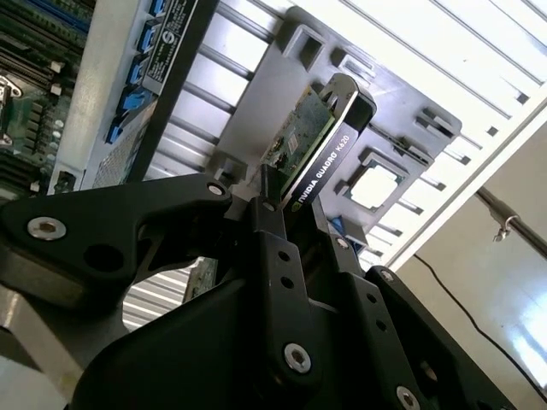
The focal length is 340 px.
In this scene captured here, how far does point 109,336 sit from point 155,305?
18.81 inches

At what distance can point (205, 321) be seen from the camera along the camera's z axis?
70mm

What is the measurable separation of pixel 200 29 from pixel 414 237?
13.82 inches

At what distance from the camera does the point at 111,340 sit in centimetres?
6.4

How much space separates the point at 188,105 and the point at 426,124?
0.242 metres

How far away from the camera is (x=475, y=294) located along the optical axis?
185.3 cm

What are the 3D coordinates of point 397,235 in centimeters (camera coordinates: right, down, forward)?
(16.2, 4.1, 44.0)

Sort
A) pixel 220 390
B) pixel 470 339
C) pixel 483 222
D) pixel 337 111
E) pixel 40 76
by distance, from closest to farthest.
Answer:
1. pixel 220 390
2. pixel 337 111
3. pixel 40 76
4. pixel 483 222
5. pixel 470 339

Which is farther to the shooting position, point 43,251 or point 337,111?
point 337,111

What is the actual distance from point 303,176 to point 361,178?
25.8 centimetres

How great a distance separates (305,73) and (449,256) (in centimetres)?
167.3

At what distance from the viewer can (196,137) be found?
0.367 meters

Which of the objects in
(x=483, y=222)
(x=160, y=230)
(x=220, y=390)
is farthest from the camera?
(x=483, y=222)

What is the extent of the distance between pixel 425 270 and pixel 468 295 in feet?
1.173

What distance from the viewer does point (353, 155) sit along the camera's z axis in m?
0.373

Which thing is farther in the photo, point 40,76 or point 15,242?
point 40,76

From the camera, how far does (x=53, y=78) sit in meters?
0.300

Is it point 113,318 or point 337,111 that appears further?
point 337,111

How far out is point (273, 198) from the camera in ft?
0.404

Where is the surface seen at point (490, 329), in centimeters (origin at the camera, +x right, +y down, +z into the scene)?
(130.9, 75.3, 201.2)

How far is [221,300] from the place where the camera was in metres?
0.077

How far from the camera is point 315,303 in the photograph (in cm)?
8.9

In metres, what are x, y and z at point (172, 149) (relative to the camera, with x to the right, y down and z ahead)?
(-0.111, -0.061, 0.373)
